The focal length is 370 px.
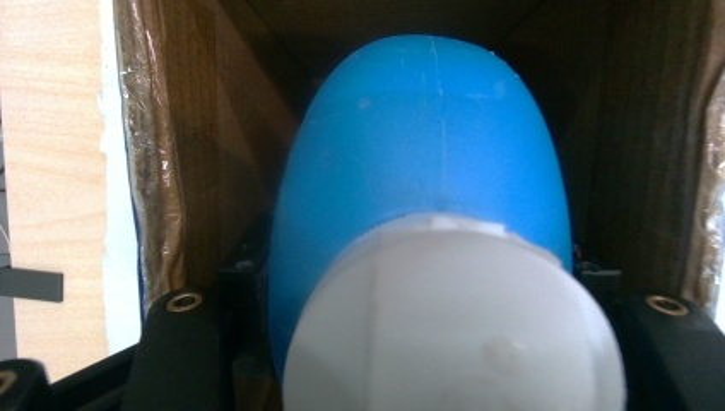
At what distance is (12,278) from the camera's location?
26.2cm

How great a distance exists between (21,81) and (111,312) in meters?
0.167

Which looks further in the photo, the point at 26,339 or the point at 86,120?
the point at 26,339

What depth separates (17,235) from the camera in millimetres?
260

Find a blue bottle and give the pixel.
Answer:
(428, 144)

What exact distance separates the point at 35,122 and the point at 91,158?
0.150 feet

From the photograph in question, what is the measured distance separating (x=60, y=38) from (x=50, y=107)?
4.5cm

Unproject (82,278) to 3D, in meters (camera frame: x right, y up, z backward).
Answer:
(-0.198, -0.051, -0.260)

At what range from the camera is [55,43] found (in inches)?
9.60

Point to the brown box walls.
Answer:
[195,154]

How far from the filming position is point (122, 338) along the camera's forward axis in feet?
0.820

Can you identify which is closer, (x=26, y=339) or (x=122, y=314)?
(x=122, y=314)

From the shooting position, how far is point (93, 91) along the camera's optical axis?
24.5 centimetres

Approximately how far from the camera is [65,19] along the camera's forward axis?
24.1 centimetres

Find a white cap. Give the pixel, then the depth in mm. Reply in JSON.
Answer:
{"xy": [453, 334], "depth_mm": 52}

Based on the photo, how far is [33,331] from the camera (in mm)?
267

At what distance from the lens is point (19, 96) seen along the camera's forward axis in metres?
0.249

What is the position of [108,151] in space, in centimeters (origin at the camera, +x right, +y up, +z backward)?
(-16.2, 3.5, -23.5)

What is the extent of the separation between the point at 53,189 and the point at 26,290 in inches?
3.01
